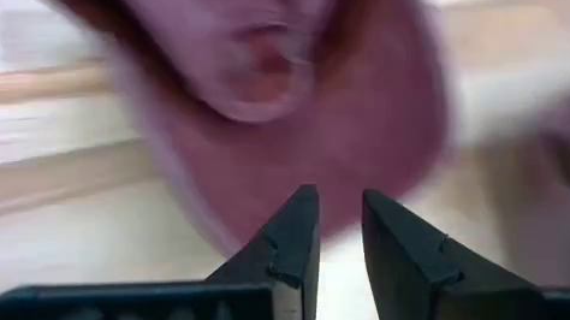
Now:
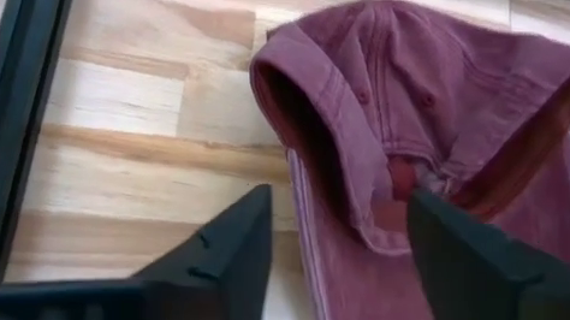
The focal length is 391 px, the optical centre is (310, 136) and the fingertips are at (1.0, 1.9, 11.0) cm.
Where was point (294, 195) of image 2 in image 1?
[127, 92]
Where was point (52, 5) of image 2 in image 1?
out of view
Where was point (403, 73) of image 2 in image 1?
out of view
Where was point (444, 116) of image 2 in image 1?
out of view
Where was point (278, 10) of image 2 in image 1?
out of view
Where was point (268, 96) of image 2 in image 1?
out of view
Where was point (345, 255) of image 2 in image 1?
[213, 136]
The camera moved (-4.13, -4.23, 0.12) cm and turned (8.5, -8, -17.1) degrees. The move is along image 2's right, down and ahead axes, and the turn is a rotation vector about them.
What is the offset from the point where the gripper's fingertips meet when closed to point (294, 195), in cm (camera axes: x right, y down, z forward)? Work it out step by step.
Match in image 1: (127, 92)
Lens distortion: small
With the camera's turn undone = (127, 92) rotated by (-8.5, 8, 17.1) degrees = (202, 109)
Parallax in x = 202 - 294 = -92 px
Pixels from centre = 202 - 310 = -108 px
Depth = (focal length · move right - pixels from centre · move ahead) / parallax = (391 · (-4.13) - (-108) · 0.12) / (-92) = (-1614.83 - (-12.96)) / (-92) = -1601.87 / (-92) = 17.4 cm
Right of the camera = (x - centre x) · depth / focal length = (294 - 310) · 17.4 / 391 = -0.7 cm
Down from the camera = (y - centre y) · depth / focal length = (195 - 136) · 17.4 / 391 = 2.6 cm
Offset = (right, down, depth) - fingertips = (-0.7, 2.6, 17.4) - (1.0, 1.9, 11.0) = (-1.7, 0.7, 6.4) cm
Between the fingers? no
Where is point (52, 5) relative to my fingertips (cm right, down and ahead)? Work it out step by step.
Match in image 1: out of view, so can't triangulate
Depth ≈ 19.8 cm
Right of the camera ≈ -13.2 cm
Down from the camera ≈ -6.7 cm
Offset = (right, down, depth) - fingertips = (-13.2, -6.7, 19.8) - (1.0, 1.9, 11.0) = (-14.2, -8.6, 8.8) cm
Between the fingers? no
